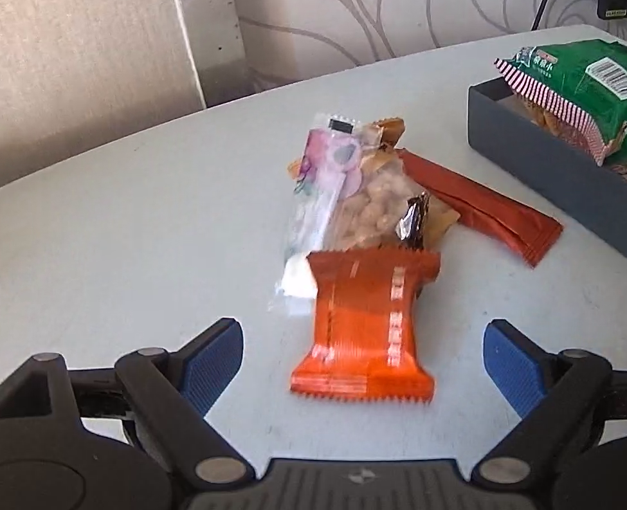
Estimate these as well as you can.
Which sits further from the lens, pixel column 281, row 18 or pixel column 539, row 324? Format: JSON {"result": "pixel column 281, row 18"}
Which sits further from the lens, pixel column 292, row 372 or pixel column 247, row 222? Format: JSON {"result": "pixel column 247, row 222"}
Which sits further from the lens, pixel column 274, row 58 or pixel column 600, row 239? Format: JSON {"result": "pixel column 274, row 58"}
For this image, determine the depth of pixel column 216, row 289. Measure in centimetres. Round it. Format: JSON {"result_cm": 24}
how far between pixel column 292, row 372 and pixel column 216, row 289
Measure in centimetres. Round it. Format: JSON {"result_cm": 7}
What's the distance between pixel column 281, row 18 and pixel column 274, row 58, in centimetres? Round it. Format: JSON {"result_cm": 5}
